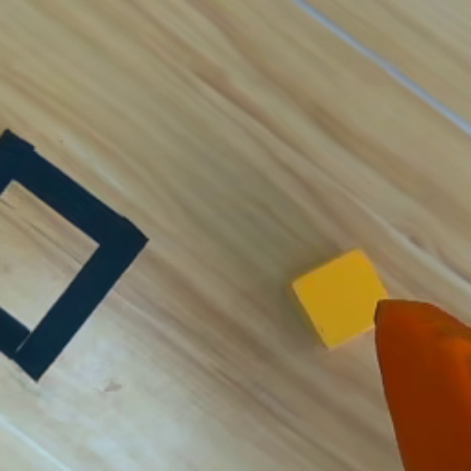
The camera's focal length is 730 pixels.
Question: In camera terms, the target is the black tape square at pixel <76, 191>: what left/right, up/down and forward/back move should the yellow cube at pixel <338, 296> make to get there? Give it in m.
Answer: 0.135 m left, 0.059 m up, 0.050 m forward

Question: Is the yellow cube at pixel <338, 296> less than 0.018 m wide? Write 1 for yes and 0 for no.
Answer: 0

